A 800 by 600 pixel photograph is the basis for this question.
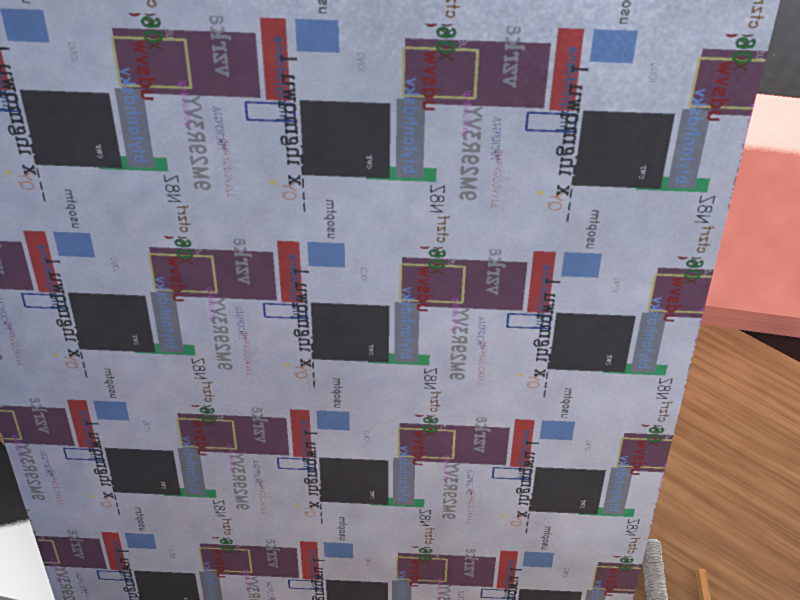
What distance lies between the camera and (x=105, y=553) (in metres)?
0.42

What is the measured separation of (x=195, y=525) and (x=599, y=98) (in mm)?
199

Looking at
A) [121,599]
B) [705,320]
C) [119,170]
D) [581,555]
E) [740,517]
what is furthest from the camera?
[705,320]

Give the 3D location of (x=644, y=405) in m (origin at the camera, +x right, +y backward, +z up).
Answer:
(0.068, -0.355, -0.029)

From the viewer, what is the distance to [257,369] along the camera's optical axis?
0.35 metres

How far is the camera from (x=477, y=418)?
0.36m

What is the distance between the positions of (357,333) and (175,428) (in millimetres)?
68

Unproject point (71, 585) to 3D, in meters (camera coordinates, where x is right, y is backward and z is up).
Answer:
(-0.111, -0.432, -0.096)

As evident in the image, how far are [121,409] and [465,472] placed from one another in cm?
10.2

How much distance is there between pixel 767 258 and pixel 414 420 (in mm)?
280

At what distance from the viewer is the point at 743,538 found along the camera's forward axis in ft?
1.60

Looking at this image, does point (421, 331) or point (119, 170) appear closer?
point (119, 170)

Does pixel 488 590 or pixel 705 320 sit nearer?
pixel 488 590

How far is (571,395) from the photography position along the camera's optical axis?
1.160 ft

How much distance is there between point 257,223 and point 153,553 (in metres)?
0.15

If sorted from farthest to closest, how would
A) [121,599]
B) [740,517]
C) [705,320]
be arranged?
[705,320], [740,517], [121,599]

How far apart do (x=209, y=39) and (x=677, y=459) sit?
307 millimetres

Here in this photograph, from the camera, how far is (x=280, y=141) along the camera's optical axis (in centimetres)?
29.7

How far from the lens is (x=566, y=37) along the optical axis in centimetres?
27.4

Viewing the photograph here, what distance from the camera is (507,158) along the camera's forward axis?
29.8 centimetres

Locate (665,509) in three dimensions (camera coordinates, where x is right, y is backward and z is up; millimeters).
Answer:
(103, -498, -81)

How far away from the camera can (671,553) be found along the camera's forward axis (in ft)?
1.59

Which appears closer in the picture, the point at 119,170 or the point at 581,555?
the point at 119,170
